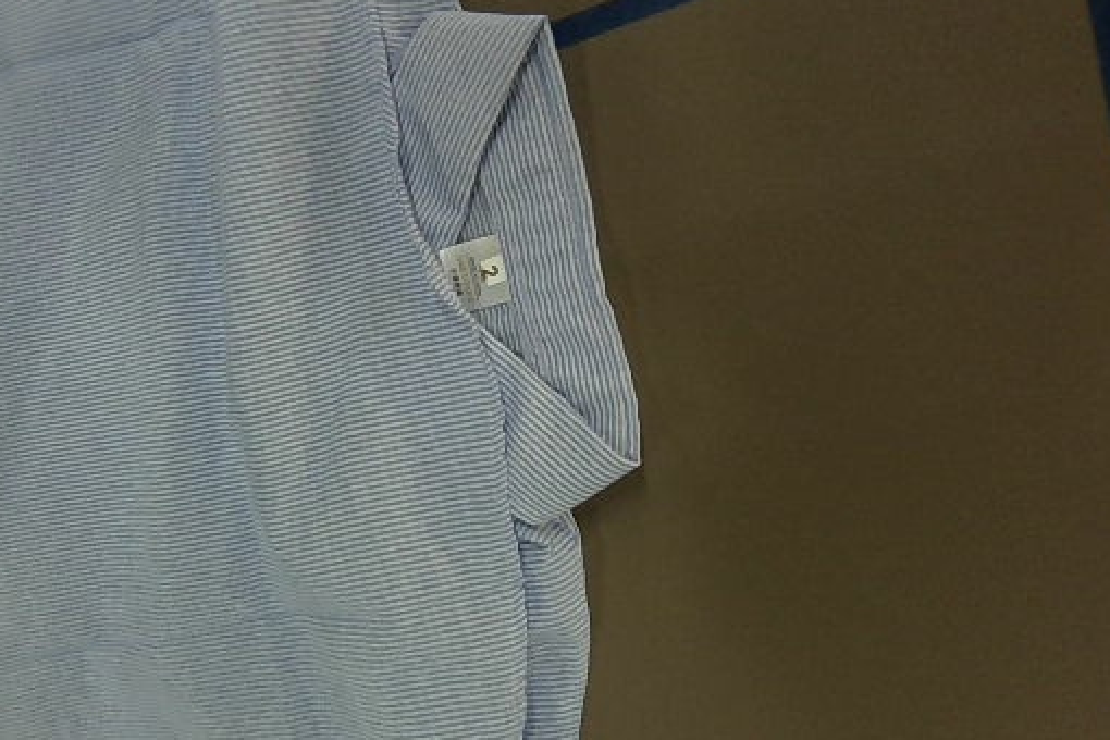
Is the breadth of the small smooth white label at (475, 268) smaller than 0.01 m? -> No
